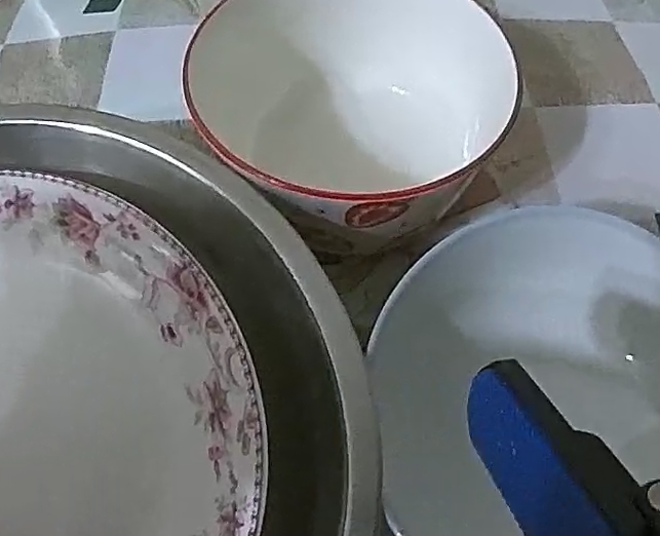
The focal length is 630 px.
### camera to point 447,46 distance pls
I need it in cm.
The camera is 23.0 cm from point 447,46.

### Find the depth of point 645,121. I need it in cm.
26.4 cm.

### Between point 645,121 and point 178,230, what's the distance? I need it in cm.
It's about 21.8 cm.

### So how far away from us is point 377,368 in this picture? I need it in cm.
I'd estimate 16.3 cm.

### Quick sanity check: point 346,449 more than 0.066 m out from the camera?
yes

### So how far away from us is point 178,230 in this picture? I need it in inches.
7.1 in.

